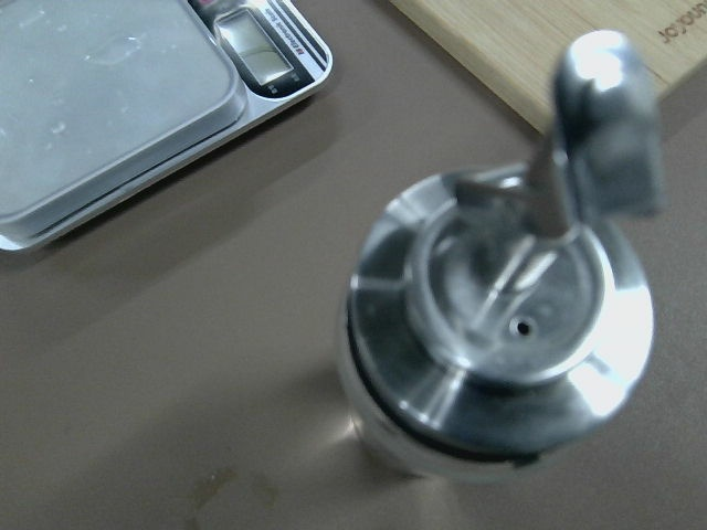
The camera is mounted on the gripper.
Tell me how far into the scene pixel 535,61 sits, measured from the camera. In meters, please. -> 0.285
Can you estimate how far pixel 654,24 is from pixel 535,61 (meters)? -> 0.074
How far away does pixel 10,261 sit from the point where this was shot (meters)? -> 0.273
Depth check: is pixel 654,24 in front of pixel 297,425 from the camera's point of view? Reply YES or NO. -> NO.
Pixel 488,339 and pixel 337,245: distance (meters)? -> 0.195
How far into the scene is pixel 87,407, counting from the camera (meters)? -> 0.244
Pick the nearer of pixel 337,245 and pixel 488,339. -> pixel 488,339
